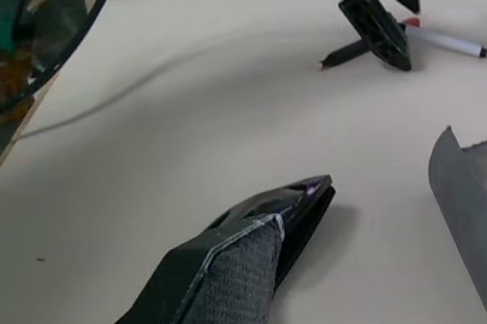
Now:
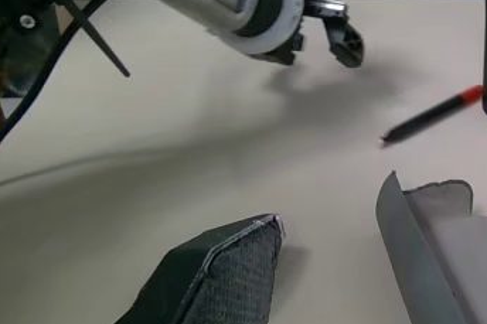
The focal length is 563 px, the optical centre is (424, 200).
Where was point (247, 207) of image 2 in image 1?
[292, 164]
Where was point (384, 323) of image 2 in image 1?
[444, 282]
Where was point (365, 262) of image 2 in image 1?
[420, 220]
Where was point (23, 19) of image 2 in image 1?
moved
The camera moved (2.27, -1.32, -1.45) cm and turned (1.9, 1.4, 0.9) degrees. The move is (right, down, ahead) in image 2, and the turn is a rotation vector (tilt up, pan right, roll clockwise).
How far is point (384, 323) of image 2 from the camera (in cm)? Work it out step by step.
Same point in image 1: (444, 282)
Lens distortion: small
With the camera's turn undone = (444, 282) rotated by (-1.9, -1.4, -0.9) degrees = (432, 301)
Parallax in x = 432 - 384 = 48 px
Pixels from centre = 432 - 424 = 8 px
Depth = (focal length × move right - pixels from centre × move ahead) / parallax = (563 × 2.27 - 8 × (-1.45)) / 48 = (1278.01 - (-11.6)) / 48 = 1289.61 / 48 = 26.9 cm
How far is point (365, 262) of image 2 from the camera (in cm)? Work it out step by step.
Same point in image 1: (420, 220)
Lens distortion: small
With the camera's turn undone = (420, 220) rotated by (-1.9, -1.4, -0.9) degrees = (407, 239)
Parallax in x = 407 - 365 = 42 px
Pixels from centre = 407 - 424 = -17 px
Depth = (focal length × move right - pixels from centre × move ahead) / parallax = (563 × 2.27 - (-17) × (-1.45)) / 42 = (1278.01 - 24.65) / 42 = 1253.36 / 42 = 29.8 cm
